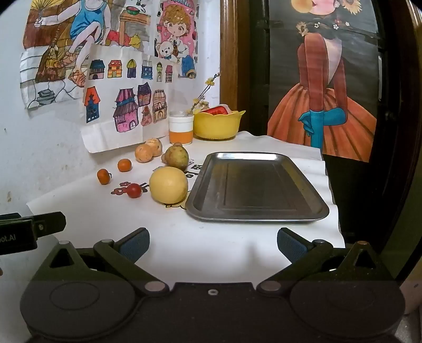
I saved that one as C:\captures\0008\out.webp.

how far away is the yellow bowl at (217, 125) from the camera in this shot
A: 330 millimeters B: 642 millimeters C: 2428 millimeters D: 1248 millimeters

B: 642 millimeters

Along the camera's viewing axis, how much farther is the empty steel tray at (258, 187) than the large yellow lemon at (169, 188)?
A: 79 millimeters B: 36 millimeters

A: 79 millimeters

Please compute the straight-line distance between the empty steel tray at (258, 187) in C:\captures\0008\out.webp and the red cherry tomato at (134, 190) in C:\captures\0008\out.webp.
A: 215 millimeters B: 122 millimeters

A: 215 millimeters

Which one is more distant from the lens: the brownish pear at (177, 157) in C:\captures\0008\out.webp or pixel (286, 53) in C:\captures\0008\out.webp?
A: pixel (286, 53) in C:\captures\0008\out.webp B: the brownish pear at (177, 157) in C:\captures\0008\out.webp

A: pixel (286, 53) in C:\captures\0008\out.webp

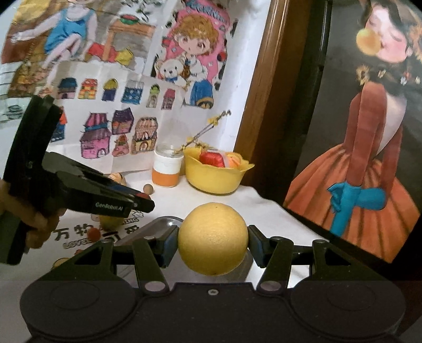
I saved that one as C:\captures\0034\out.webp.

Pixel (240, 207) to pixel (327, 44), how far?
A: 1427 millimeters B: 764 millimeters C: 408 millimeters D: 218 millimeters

B: 764 millimeters

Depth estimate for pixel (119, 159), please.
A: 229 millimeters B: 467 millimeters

B: 467 millimeters

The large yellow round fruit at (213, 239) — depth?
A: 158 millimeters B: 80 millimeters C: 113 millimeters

C: 113 millimeters

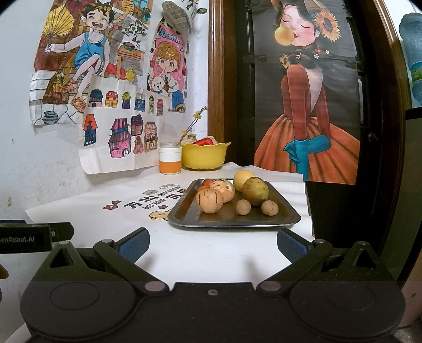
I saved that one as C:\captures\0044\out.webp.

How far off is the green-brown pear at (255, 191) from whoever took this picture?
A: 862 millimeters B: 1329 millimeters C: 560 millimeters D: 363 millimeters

D: 363 millimeters

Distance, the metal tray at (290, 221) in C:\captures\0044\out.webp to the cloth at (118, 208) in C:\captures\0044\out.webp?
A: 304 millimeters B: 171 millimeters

A: 304 millimeters

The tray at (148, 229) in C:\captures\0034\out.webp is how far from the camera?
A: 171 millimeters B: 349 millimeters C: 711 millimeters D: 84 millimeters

B: 349 millimeters

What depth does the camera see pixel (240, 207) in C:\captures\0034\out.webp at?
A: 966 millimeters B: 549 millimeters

B: 549 millimeters

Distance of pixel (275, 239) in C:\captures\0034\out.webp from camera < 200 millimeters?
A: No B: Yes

B: Yes

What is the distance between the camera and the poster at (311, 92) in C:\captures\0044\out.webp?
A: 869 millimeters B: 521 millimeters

A: 869 millimeters

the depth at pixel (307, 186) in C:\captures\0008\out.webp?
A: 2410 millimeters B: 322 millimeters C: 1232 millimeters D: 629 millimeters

B: 322 millimeters

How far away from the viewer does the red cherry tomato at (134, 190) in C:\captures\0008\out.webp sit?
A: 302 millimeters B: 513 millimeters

A: 302 millimeters

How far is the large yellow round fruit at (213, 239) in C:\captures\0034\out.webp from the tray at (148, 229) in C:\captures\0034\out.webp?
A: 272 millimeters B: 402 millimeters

A: 272 millimeters

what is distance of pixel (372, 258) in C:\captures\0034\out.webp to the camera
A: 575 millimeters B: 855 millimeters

A: 575 millimeters

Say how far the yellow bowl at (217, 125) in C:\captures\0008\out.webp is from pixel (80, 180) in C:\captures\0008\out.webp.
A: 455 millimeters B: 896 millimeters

A: 455 millimeters

